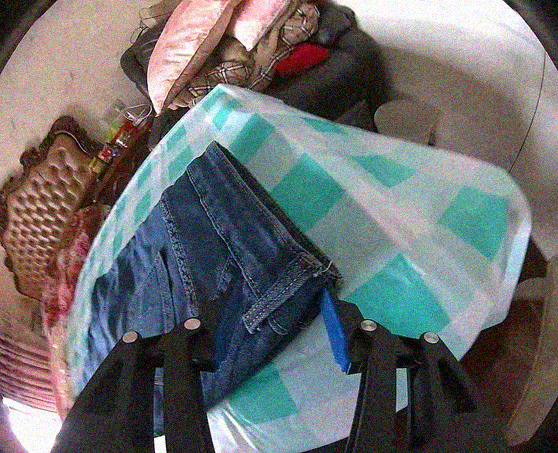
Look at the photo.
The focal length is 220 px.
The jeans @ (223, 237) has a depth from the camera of 15.7 cm.
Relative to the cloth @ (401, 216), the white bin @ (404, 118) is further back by 49.6 cm.
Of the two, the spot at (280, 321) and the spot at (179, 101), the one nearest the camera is the spot at (280, 321).
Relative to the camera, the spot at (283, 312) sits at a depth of 11.8 cm.
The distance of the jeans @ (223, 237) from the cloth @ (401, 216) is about 12.9 cm.
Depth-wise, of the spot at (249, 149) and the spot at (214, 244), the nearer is the spot at (214, 244).
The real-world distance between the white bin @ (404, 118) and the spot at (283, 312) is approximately 83.2 cm.
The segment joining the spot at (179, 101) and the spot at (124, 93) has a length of 91.4 cm.
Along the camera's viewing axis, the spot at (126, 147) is 84.8 cm out.
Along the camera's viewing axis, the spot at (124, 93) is 87.7 cm out.
